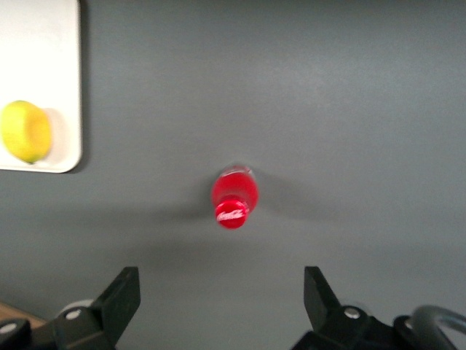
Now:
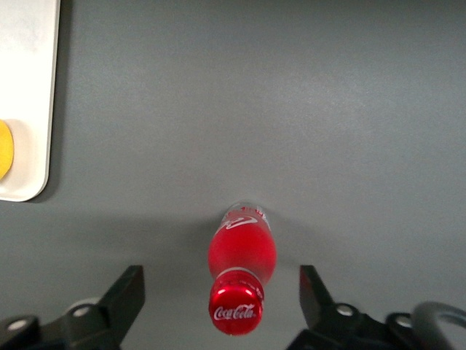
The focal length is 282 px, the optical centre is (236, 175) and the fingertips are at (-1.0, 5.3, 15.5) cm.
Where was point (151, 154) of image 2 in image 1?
[160, 130]
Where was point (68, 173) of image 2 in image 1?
[97, 149]
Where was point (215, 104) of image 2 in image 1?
[209, 88]
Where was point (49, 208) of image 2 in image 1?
[83, 177]
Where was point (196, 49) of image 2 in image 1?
[191, 44]
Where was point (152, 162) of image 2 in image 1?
[161, 137]
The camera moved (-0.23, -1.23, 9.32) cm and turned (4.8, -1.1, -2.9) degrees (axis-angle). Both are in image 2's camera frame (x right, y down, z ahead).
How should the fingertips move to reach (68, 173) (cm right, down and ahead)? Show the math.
Match in image 1: (97, 149)
Lens distortion: small
Corrected for the turn = (97, 149) rotated by (-4.8, 1.1, 2.9) degrees = (105, 166)
Shift in x = 105 - 68 = 37 px
Pixels from centre = 105 - 236 = -131 px
Depth = (focal length × move right - pixels from centre × move ahead) / shift = (282 × (-0.23) - (-131) × 9.32) / 37 = (-64.86 - (-1220.92)) / 37 = 1156.06 / 37 = 31.2 cm
Right of the camera ≈ -18.8 cm
Down from the camera ≈ -0.2 cm
Offset = (right, down, depth) - fingertips = (-18.8, -0.2, 31.2) - (-1.0, 5.3, 15.5) = (-17.8, -5.5, 15.7) cm
Between the fingers? no
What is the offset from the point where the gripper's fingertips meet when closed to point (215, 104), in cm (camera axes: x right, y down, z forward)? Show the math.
Match in image 1: (209, 88)
Lens distortion: small
Corrected for the turn = (209, 88) rotated by (-4.8, 1.1, 2.9) degrees = (219, 112)
Shift in y = 112 - 104 = 8 px, too small to triangulate
Depth ≈ 30.7 cm
Right of the camera = (x - centre x) × depth / focal length = (215 - 236) × 30.7 / 282 = -2.3 cm
Down from the camera = (y - centre y) × depth / focal length = (104 - 175) × 30.7 / 282 = -7.7 cm
Offset = (right, down, depth) - fingertips = (-2.3, -7.7, 30.7) - (-1.0, 5.3, 15.5) = (-1.3, -13.0, 15.2) cm
Between the fingers? no
